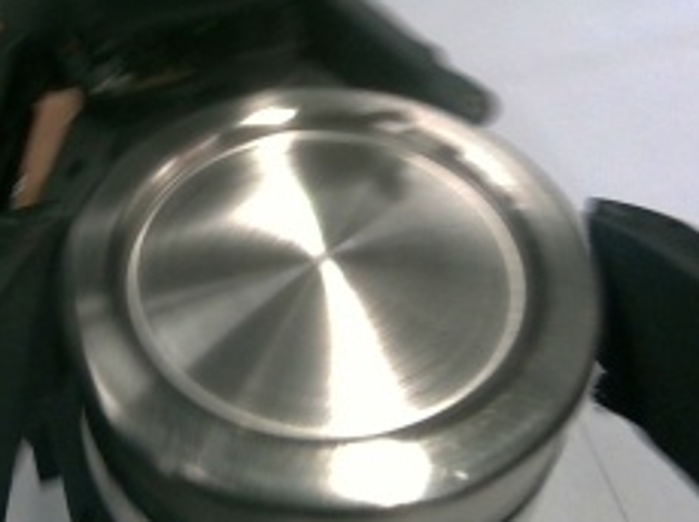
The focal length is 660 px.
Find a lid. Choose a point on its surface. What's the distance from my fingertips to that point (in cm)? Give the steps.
Where the fingertips would meet: at (315, 238), depth: about 11.2 cm
Lid: at (332, 292), depth: about 7.9 cm
Ahead = object depth - fingertip depth = 7.9 - 11.2 = -3.3 cm
Right of the fingertips: about -0.1 cm
Down from the fingertips: about 0.5 cm
Total distance = sqrt(ahead^2 + right^2 + down^2) = sqrt((-3.3)^2 + (-0.1)^2 + 0.5^2) = 3.3 cm
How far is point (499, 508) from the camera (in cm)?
6.9
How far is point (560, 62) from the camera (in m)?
0.368
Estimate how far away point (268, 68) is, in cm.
15.3
